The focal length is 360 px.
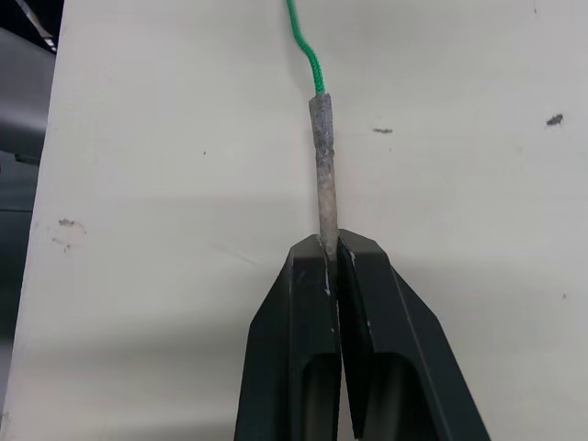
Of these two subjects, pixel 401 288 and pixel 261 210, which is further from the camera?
pixel 261 210

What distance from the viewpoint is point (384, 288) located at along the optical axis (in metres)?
0.069

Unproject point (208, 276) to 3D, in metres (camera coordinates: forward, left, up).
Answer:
(0.101, 0.024, -0.017)

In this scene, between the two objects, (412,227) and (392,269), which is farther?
(412,227)

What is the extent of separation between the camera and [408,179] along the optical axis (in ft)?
0.367

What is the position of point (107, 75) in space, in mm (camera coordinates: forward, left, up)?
(119, 62, 47)

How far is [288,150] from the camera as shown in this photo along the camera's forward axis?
0.111 metres

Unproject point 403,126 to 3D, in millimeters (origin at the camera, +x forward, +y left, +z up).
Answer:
(117, -35, 29)

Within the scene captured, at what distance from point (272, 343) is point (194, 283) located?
1.73 inches

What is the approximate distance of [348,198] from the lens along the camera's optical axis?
0.108m

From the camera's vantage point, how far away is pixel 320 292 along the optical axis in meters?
0.067

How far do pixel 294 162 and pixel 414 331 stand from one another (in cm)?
6.4

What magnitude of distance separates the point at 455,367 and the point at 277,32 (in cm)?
11.1

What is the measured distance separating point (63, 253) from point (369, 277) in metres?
0.089

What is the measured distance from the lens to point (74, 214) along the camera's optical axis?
0.352ft

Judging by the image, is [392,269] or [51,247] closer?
[392,269]

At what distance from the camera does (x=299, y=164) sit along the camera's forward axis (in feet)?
0.362

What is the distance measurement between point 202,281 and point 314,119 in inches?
2.19

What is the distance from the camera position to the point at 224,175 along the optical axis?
10.9 cm

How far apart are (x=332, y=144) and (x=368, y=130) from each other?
19 mm

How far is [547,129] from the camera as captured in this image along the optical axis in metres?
0.122
